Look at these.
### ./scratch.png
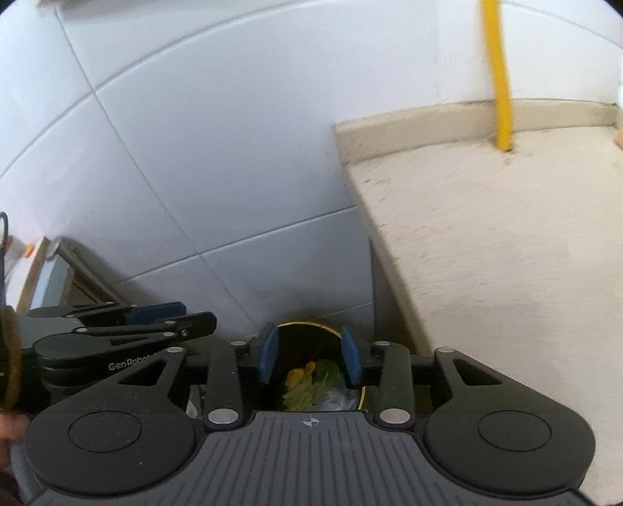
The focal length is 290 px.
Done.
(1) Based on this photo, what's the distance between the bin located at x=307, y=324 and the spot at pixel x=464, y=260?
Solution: ~33.0 centimetres.
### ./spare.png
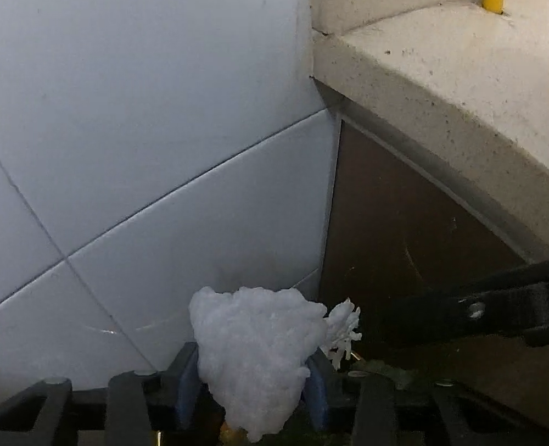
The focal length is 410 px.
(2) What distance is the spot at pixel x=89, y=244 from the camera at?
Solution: ~23.8 centimetres.
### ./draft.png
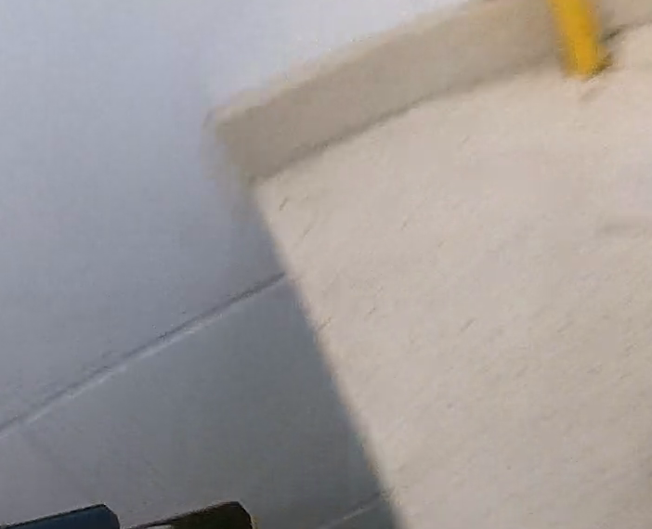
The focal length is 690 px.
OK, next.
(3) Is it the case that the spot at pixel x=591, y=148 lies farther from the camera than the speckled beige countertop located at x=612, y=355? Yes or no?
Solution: Yes.
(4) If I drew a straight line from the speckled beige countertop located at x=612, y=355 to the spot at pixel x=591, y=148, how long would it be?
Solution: ~11.1 centimetres.
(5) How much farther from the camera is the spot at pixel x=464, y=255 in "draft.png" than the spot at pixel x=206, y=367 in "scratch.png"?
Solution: 16.8 centimetres.
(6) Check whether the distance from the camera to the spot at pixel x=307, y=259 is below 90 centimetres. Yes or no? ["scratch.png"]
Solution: Yes.
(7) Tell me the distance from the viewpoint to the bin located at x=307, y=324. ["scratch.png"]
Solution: ~48.2 centimetres.
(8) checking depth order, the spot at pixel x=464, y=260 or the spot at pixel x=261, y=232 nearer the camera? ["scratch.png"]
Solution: The spot at pixel x=464, y=260.
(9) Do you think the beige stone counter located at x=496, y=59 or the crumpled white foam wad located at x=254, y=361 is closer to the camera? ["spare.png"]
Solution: The crumpled white foam wad.
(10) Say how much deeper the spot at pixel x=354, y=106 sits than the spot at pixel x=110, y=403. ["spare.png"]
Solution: ~22.2 centimetres.
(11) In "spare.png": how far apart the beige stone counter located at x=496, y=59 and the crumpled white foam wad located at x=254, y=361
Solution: ~24.9 centimetres.
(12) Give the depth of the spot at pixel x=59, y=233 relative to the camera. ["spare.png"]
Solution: ~21.7 centimetres.
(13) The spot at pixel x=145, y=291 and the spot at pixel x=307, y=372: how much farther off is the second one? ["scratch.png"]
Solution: ~18.6 centimetres.
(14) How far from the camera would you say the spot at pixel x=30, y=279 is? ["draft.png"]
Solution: ~37.0 centimetres.
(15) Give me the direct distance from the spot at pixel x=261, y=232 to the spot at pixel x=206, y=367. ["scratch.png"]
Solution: ~28.5 centimetres.
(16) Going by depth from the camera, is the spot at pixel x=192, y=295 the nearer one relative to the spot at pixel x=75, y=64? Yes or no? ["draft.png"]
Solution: No.
